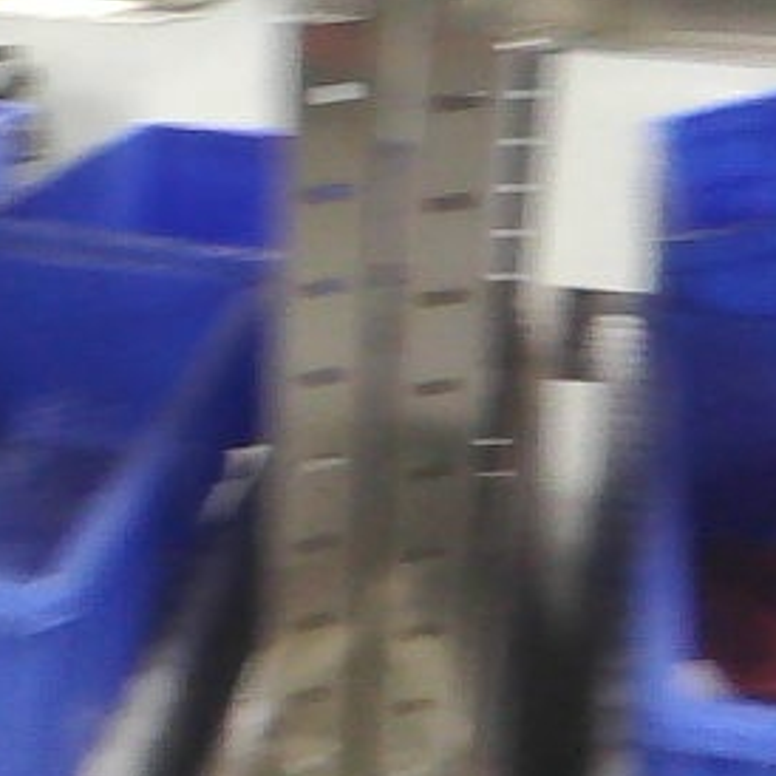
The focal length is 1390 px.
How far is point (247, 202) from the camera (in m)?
1.62
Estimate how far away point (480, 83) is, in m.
0.63
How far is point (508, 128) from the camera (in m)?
0.63
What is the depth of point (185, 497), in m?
0.77
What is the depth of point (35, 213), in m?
1.20
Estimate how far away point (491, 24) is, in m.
0.61
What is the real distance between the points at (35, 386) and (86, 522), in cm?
17.9
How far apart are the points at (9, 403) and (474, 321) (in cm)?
61.7
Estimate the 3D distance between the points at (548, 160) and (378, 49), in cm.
9.2
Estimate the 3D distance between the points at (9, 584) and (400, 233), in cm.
26.2
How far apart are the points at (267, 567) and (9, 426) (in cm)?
28.1
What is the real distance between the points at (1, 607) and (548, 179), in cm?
35.0
